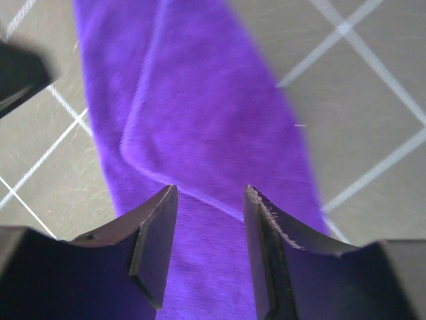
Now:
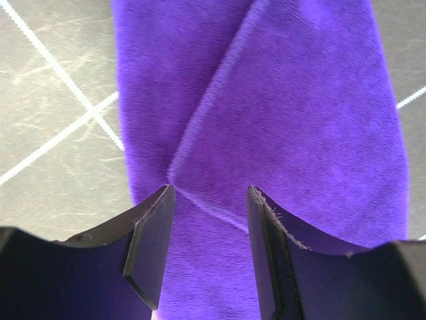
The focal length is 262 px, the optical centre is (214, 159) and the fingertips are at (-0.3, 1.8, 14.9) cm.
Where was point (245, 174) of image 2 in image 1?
[175, 147]
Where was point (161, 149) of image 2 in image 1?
[114, 136]
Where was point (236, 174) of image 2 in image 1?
[168, 148]
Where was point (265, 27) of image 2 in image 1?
[164, 45]
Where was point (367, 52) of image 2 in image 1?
[240, 46]
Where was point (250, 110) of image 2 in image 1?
[167, 102]
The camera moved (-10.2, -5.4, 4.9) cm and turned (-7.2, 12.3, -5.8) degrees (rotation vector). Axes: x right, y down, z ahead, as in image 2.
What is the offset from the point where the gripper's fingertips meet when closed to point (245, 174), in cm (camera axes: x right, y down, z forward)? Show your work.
Match in image 1: (175, 147)
Lens distortion: small
With the camera's turn undone = (175, 147) rotated by (7.2, -12.3, 5.8) degrees = (117, 105)
Parallax in x = 117 - 245 = -128 px
Pixels from centre = 117 - 214 = -97 px
Depth = (focal length * move right - pixels from centre * move ahead) / parallax = (262 * (-10.2) - (-97) * 4.9) / (-128) = (-2672.4 - (-475.3)) / (-128) = -2197.1 / (-128) = 17.2 cm
Right of the camera = (x - centre x) * depth / focal length = (245 - 214) * 17.2 / 262 = 2.0 cm
Down from the camera = (y - centre y) * depth / focal length = (174 - 159) * 17.2 / 262 = 1.0 cm
From the fingertips = (right, down, depth) - fingertips = (2.0, 1.0, 17.2) - (-0.3, 1.8, 14.9) = (2.3, -0.8, 2.3) cm
Is that point where the fingertips would close? no
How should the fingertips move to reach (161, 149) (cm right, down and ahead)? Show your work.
Match in image 1: (114, 136)
Lens distortion: small
With the camera's turn undone = (114, 136) rotated by (7.2, -12.3, 5.8) degrees = (44, 83)
Parallax in x = 44 - 161 = -117 px
Pixels from centre = 44 - 214 = -170 px
Depth = (focal length * move right - pixels from centre * move ahead) / parallax = (262 * (-10.2) - (-170) * 4.9) / (-117) = (-2672.4 - (-833)) / (-117) = -1839.4 / (-117) = 15.7 cm
Right of the camera = (x - centre x) * depth / focal length = (161 - 214) * 15.7 / 262 = -3.2 cm
Down from the camera = (y - centre y) * depth / focal length = (149 - 159) * 15.7 / 262 = -0.6 cm
From the fingertips = (right, down, depth) - fingertips = (-3.2, -0.6, 15.7) - (-0.3, 1.8, 14.9) = (-2.9, -2.4, 0.8) cm
Is that point where the fingertips would close? no
